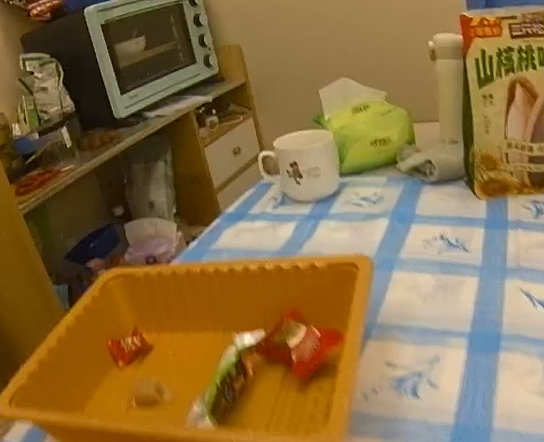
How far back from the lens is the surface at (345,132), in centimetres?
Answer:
80
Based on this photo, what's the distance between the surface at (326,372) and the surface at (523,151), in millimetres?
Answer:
416
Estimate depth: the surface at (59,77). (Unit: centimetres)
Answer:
121
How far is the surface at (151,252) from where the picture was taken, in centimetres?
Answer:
129
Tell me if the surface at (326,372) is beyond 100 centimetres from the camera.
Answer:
Nope.
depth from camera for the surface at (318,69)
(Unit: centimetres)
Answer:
149
